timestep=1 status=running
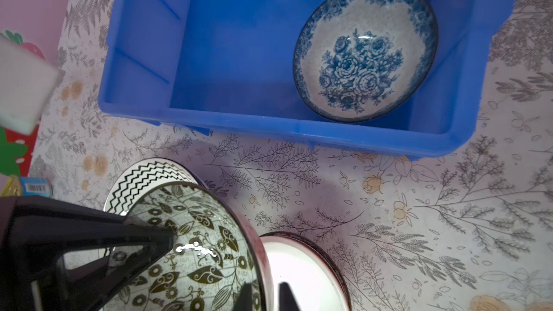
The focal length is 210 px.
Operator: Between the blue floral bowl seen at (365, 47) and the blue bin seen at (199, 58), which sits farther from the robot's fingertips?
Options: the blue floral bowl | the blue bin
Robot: the blue bin
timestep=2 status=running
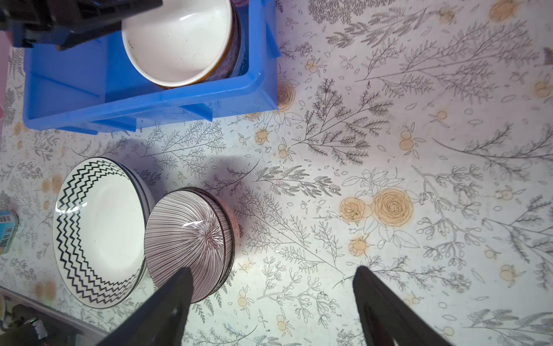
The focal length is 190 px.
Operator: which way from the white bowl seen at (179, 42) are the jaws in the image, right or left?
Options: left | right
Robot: right
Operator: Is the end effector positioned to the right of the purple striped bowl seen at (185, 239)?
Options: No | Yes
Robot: Yes
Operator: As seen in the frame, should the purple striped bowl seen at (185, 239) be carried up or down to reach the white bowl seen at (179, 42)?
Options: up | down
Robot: up
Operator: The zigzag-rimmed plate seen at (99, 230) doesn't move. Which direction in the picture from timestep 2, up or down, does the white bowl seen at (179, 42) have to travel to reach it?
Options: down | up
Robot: down
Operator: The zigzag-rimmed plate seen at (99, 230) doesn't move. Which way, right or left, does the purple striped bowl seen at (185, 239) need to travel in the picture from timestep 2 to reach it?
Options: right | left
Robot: left
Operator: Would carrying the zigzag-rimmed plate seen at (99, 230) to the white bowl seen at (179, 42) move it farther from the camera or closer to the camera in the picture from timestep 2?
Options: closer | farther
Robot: closer
